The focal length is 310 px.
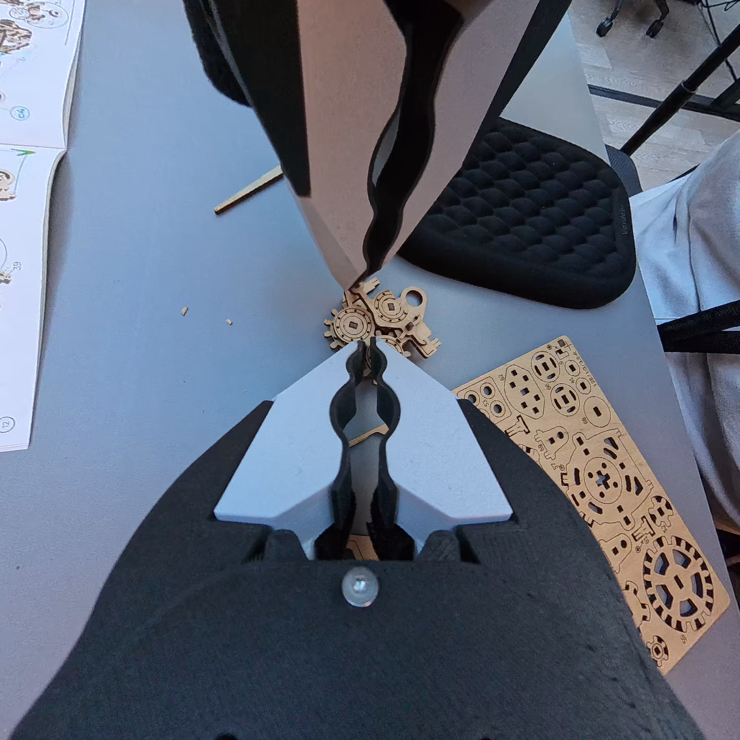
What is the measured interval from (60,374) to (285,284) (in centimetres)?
10.6

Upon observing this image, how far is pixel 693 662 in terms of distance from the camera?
0.16 metres

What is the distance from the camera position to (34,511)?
0.12 meters

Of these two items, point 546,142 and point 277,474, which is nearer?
point 277,474

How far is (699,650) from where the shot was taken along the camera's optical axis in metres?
0.16

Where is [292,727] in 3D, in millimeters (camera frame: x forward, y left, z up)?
(38, 9, -43)

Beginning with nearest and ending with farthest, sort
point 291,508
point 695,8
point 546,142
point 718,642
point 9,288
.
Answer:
point 291,508 < point 9,288 < point 718,642 < point 546,142 < point 695,8

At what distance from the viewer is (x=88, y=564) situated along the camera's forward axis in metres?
0.12

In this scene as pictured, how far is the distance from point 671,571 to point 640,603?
0.089 feet

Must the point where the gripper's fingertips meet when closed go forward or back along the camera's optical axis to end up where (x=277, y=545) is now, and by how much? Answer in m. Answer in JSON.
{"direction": "back", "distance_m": 0.094}

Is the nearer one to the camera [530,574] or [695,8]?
[530,574]

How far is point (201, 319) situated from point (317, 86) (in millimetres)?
119

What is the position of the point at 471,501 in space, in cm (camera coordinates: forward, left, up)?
(6.7, -2.2, -2.8)

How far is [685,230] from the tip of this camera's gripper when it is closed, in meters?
0.28

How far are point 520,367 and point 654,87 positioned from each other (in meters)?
2.63

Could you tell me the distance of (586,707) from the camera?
0.127 feet

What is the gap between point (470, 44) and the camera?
0.247 feet

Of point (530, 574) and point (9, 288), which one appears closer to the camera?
point (530, 574)

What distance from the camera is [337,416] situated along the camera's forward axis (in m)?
0.10

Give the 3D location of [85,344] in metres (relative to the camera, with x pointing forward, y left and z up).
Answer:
(0.140, 0.128, 0.011)

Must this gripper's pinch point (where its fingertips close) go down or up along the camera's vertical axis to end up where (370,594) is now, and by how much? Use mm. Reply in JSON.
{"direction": "down", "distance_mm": 52}

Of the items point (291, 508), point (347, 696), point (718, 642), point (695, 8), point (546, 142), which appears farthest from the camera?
point (695, 8)

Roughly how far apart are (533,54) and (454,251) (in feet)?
0.30

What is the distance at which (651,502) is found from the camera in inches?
6.84

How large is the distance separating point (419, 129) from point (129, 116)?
18.7cm

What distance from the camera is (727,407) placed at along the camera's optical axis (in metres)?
0.20

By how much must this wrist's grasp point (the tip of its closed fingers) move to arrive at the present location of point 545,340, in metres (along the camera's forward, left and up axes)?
(0.040, -0.110, 0.004)
